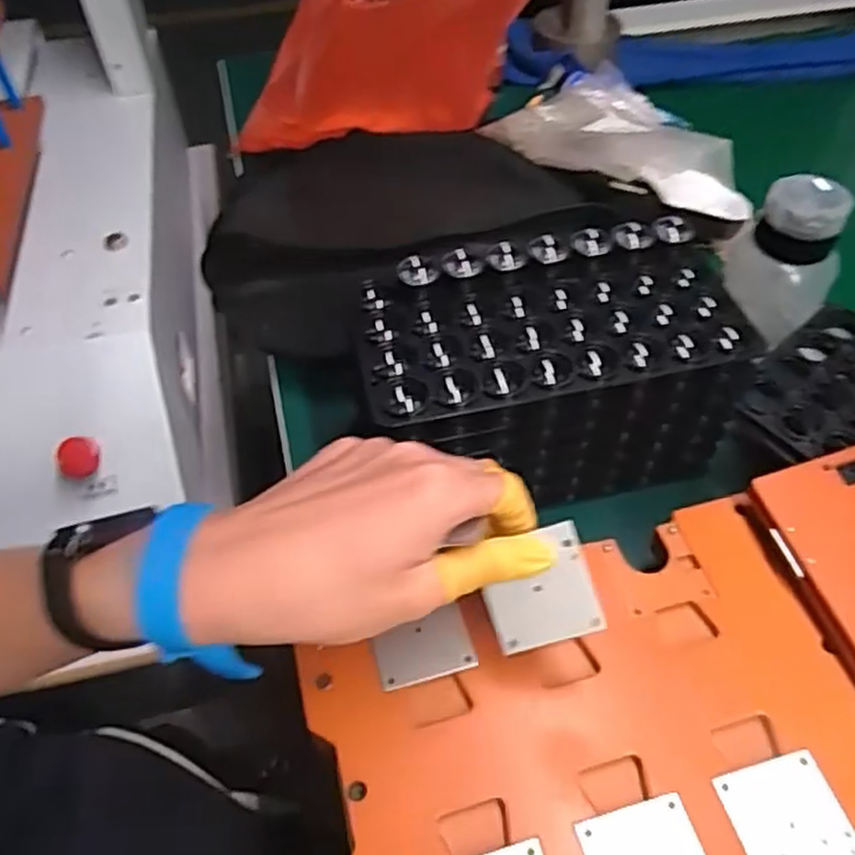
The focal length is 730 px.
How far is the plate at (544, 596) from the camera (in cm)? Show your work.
Edge pixels: (540, 529), (576, 638)
True span ≈ 4.8 cm
Span in pixels = sqrt((576 - 540)^2 + (638 - 529)^2) = 115 px
Distance = focal length * true span / span in pixels = 730 * 4.8 / 115 = 30.5 cm
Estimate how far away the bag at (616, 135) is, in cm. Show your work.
Edge pixels: (483, 126), (753, 212)
True span ≈ 23.8 cm
Span in pixels = sqrt((753 - 483)^2 + (212 - 126)^2) = 283 px
Distance = focal length * true span / span in pixels = 730 * 23.8 / 283 = 61.4 cm
